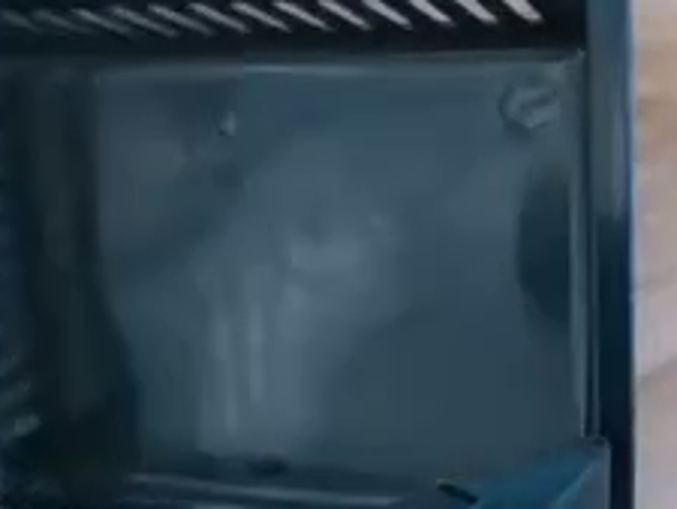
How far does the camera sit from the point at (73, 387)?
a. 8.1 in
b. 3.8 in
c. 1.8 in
a
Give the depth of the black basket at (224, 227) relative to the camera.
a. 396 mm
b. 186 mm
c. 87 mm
b
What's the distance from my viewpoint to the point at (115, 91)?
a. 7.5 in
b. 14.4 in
a
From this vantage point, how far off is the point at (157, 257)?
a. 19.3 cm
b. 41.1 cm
a
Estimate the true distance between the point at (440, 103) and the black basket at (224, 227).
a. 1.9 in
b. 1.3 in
a
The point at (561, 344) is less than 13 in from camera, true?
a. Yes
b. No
a
